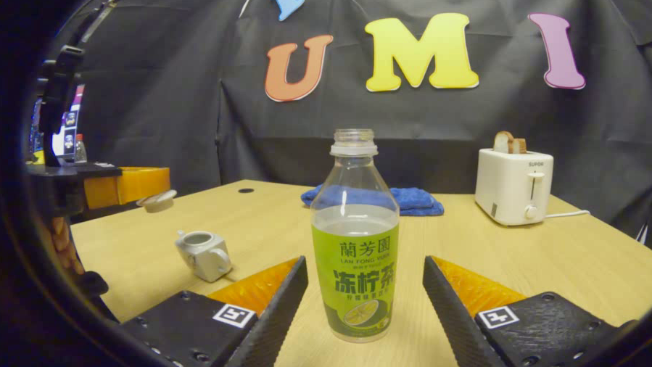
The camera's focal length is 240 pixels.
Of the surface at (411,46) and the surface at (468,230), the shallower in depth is the surface at (468,230).
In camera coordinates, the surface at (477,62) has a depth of 0.48 m.
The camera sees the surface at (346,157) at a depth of 0.15 m.
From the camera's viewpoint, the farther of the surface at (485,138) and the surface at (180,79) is the surface at (180,79).
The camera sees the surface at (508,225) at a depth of 0.36 m.
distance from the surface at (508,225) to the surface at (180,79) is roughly 1.44 m
